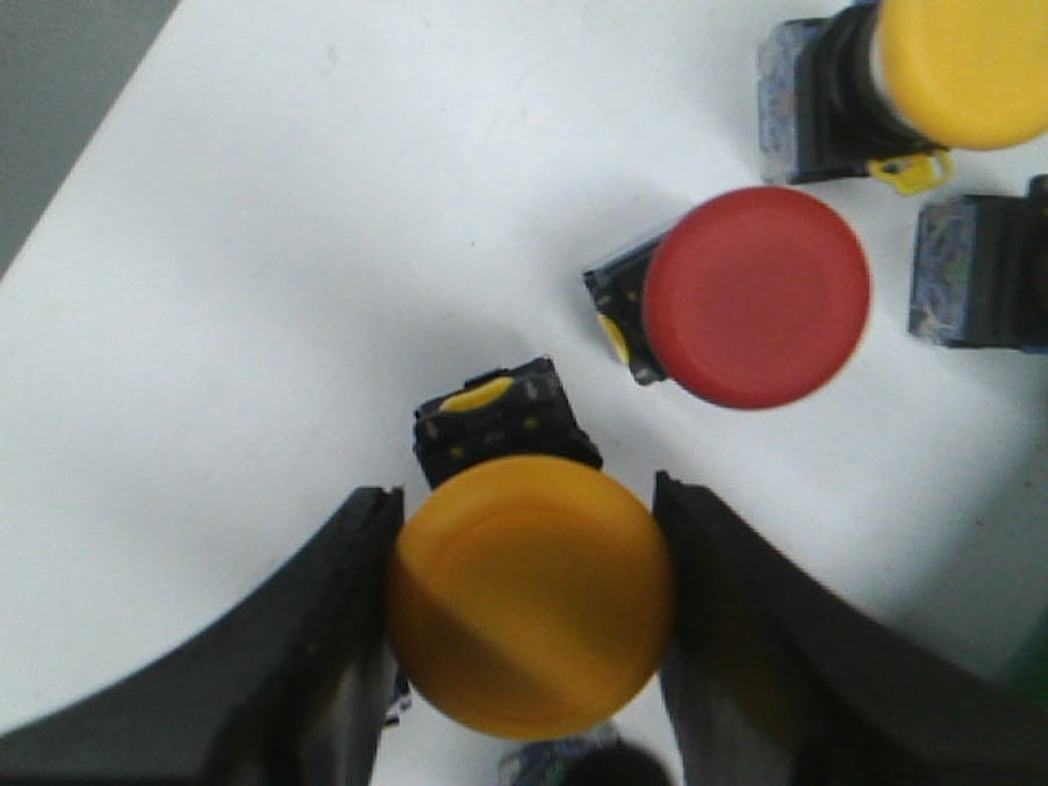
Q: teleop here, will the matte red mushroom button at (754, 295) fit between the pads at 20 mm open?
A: no
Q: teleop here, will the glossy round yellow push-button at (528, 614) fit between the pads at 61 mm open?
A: yes
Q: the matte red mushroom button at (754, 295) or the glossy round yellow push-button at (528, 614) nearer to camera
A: the glossy round yellow push-button
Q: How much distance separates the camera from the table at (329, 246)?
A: 202 mm
